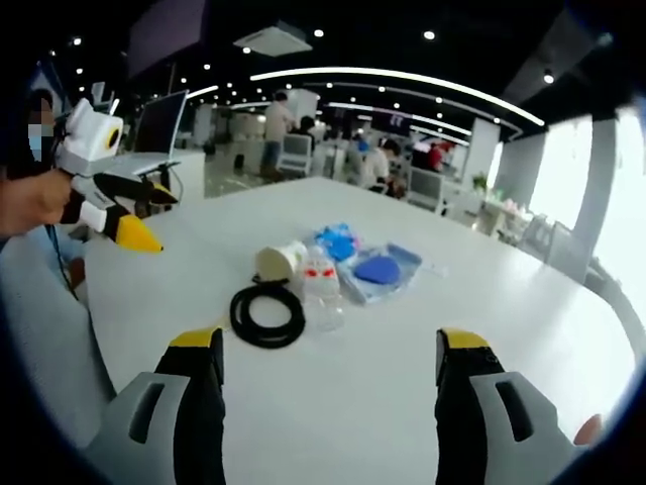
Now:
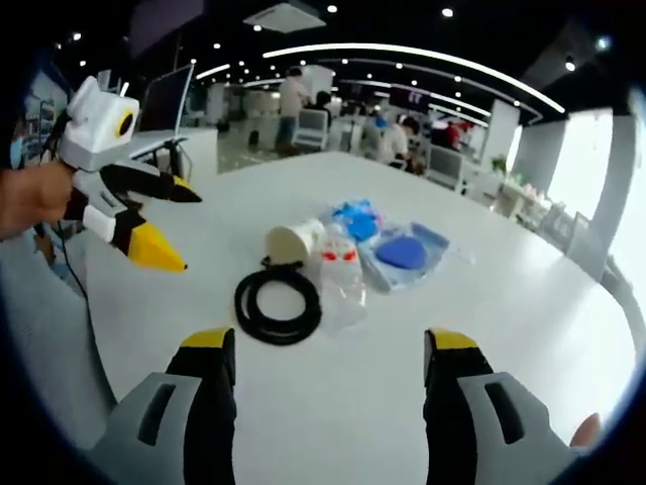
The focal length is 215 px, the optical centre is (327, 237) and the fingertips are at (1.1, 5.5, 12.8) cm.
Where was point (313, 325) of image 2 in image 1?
[297, 332]
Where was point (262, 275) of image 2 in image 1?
[253, 290]
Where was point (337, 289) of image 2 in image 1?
[317, 300]
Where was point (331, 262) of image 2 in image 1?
[312, 278]
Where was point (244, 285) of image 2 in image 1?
[237, 299]
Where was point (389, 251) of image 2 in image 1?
[365, 269]
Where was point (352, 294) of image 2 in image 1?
[331, 304]
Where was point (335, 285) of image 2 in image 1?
[316, 297]
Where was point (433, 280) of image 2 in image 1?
[407, 293]
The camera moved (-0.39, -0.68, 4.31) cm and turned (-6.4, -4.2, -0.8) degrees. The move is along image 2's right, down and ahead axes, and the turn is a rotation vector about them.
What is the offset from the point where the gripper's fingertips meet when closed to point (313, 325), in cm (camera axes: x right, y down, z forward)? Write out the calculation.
In image 1: (297, 332)
Lens distortion: too large to triangulate
Estimated depth ≈ 23.3 cm
Right of the camera ≈ -1.7 cm
Down from the camera ≈ 10.1 cm
Offset = (right, down, depth) - fingertips = (-1.7, 10.1, 23.3) - (1.1, 5.5, 12.8) = (-2.8, 4.6, 10.5) cm
Would closing now pinch that exact spot? no
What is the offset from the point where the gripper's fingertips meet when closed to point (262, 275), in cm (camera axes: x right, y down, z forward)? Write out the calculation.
In image 1: (253, 290)
Lens distortion: too large to triangulate
Estimated depth ≈ 27.6 cm
Right of the camera ≈ -8.6 cm
Down from the camera ≈ 5.0 cm
Offset = (right, down, depth) - fingertips = (-8.6, 5.0, 27.6) - (1.1, 5.5, 12.8) = (-9.7, -0.5, 14.8) cm
Would closing now pinch that exact spot? no
